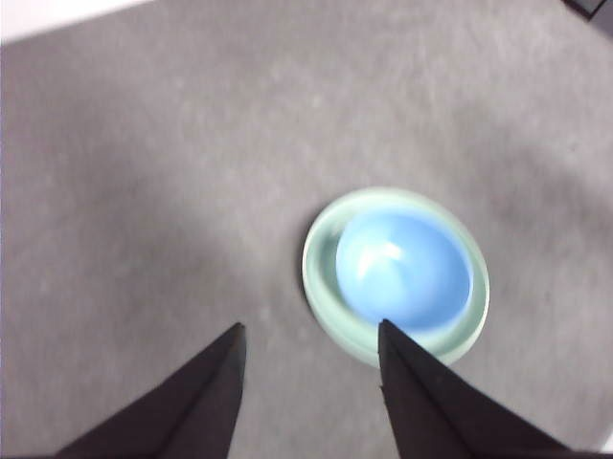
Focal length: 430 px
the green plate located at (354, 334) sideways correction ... 1.6in right
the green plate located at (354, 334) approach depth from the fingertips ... 10.6in
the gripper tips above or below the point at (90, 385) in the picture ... Above
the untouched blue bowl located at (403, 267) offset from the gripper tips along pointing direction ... 13.1in
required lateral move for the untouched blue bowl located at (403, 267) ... Right
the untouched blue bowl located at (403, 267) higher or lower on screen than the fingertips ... Higher
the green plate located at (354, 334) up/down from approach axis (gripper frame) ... 7.1in down
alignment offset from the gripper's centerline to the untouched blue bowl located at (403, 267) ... 3.9in right; 5.4in down
